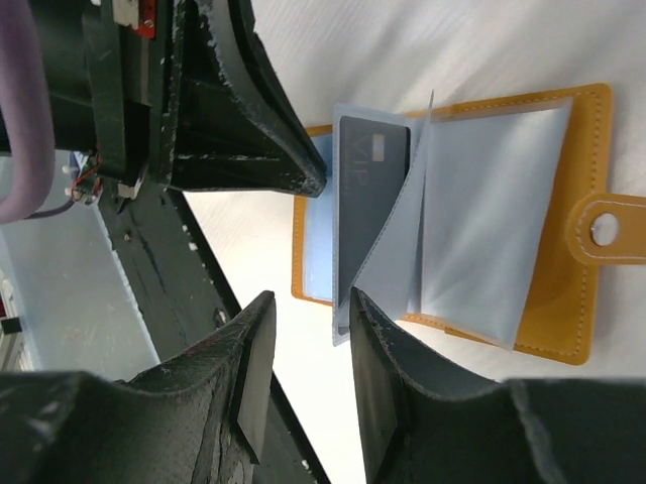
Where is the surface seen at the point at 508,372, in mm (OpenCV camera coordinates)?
(82, 56, 174)

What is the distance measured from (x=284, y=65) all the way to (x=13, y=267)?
68.0cm

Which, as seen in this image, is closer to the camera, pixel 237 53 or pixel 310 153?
pixel 237 53

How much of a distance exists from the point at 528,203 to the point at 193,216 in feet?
0.83

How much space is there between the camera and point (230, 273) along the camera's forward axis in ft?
0.98

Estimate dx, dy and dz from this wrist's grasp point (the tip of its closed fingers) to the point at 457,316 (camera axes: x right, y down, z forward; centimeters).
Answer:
(6.5, 1.2, 2.9)

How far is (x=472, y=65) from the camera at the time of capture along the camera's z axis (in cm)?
17.4

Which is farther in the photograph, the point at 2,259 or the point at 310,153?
the point at 2,259

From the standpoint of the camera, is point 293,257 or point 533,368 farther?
point 293,257

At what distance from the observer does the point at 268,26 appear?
0.827 feet

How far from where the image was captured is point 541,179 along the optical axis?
0.15 meters

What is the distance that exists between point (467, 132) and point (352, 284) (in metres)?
0.09

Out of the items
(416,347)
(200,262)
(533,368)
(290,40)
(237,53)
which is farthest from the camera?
(200,262)

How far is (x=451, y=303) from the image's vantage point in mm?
179

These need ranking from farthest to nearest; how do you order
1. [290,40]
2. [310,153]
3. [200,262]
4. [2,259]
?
[2,259]
[200,262]
[290,40]
[310,153]

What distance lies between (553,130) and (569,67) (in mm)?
28

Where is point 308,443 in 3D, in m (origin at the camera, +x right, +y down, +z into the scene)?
(-0.010, 0.131, 0.260)

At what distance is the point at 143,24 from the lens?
4.63 inches

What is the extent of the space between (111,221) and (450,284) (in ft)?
1.19

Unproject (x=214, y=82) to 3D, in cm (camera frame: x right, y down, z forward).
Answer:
(-4.0, -6.0, 14.5)

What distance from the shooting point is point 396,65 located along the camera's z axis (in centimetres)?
19.7

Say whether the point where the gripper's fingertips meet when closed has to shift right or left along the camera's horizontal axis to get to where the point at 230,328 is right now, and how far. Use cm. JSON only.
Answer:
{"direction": "left", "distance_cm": 2.0}

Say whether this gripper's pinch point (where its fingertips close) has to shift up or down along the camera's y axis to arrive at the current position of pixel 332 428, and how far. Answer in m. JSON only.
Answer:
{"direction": "down", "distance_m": 0.093}

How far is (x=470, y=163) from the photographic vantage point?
169 mm

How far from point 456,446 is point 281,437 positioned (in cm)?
25.4

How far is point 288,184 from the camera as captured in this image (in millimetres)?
206

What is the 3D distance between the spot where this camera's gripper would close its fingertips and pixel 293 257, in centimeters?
10.2
